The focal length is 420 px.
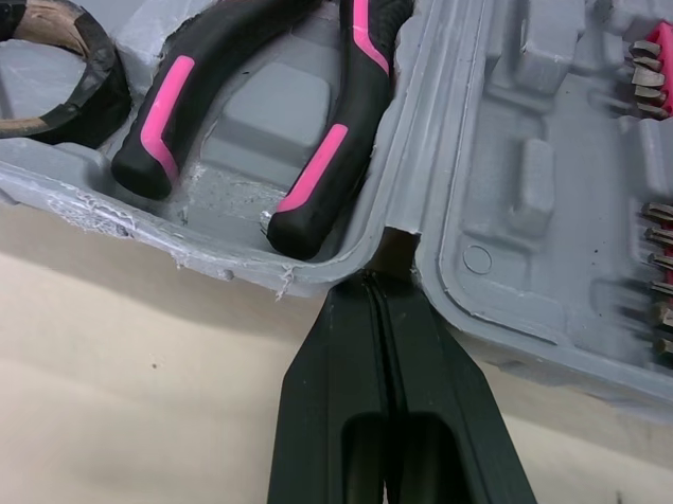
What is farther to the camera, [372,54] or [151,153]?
[372,54]

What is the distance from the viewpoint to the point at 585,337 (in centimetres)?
9.6

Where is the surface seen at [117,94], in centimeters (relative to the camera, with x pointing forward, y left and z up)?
(10.1, 5.4, 3.9)

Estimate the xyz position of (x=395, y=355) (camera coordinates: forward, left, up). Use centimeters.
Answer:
(6.5, -0.9, -1.6)

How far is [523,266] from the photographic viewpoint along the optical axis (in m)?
0.102

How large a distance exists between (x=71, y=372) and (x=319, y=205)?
2.44 inches

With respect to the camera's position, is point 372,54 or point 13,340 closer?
point 13,340

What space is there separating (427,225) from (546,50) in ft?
0.266

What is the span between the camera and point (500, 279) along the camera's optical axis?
0.102 m

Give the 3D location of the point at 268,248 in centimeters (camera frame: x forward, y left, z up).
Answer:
(9.4, 1.5, 0.1)

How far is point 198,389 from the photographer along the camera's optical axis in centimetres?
8.7

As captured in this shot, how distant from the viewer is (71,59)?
0.103 metres

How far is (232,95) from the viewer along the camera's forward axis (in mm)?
109

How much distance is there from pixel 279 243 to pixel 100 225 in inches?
1.48

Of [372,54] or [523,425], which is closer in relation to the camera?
[523,425]

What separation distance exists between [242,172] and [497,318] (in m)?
0.067

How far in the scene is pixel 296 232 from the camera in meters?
0.088

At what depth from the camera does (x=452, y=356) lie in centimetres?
6.9

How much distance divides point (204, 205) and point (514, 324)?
0.071m

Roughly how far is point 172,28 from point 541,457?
0.136 metres

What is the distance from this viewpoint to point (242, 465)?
82mm
